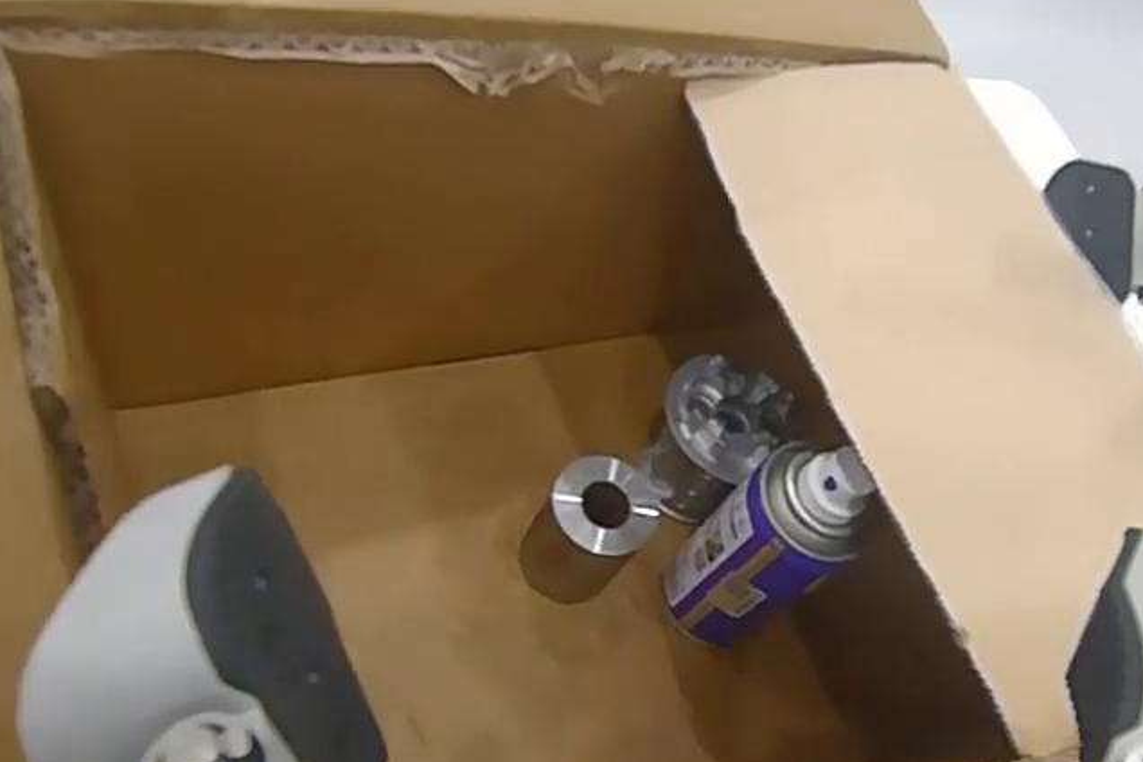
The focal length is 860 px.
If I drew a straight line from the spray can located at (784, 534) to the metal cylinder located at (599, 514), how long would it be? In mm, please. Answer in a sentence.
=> It's about 77 millimeters.
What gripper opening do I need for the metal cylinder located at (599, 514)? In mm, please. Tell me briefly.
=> Best guess: 35 millimeters.
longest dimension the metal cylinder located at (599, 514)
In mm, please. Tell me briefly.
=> Roughly 60 millimeters.
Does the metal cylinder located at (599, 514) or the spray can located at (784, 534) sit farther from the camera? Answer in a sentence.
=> That's the metal cylinder.
